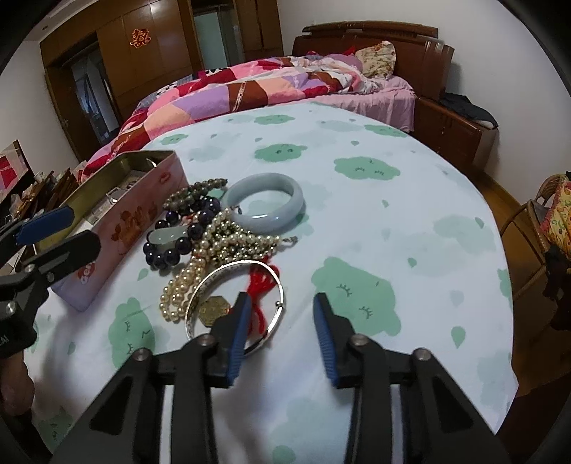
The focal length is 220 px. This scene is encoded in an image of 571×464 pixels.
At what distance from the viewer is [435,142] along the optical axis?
1.049 meters

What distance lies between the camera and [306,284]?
0.139m

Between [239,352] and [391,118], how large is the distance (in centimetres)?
145.9

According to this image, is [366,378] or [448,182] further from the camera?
[448,182]

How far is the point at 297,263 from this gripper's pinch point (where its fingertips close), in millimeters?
34

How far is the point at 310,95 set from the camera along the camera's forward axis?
0.916 m

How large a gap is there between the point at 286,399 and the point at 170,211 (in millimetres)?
187

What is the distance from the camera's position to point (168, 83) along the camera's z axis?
2176mm

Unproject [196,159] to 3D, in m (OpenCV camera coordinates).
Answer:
(-0.116, -0.120, 0.280)

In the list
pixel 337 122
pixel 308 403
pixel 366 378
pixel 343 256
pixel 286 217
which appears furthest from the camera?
pixel 337 122

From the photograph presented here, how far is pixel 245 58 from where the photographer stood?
2263 millimetres

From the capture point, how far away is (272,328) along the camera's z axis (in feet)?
0.396

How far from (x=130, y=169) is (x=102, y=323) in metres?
0.258

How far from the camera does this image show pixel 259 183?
210 mm

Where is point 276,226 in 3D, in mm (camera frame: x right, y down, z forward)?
(-2, -14, 170)

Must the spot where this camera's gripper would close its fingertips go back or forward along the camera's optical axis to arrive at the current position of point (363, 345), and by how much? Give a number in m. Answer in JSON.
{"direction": "back", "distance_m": 0.056}

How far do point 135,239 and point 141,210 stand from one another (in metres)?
0.031

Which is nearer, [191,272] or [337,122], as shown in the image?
[191,272]

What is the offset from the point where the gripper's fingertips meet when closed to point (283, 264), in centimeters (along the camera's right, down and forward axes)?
(0.2, -2.2, 2.4)

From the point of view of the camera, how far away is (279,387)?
0.322 ft

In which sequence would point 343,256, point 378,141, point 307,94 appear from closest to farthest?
point 343,256
point 378,141
point 307,94

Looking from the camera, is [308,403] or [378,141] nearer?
[308,403]

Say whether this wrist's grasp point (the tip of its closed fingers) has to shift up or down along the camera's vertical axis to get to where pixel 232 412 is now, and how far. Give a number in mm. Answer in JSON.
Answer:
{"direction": "down", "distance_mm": 54}

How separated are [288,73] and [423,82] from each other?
0.955m

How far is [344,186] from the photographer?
0.198m

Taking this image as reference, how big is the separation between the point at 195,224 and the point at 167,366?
0.114m

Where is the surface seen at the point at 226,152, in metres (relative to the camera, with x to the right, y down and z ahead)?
(-0.072, -0.125, 0.277)
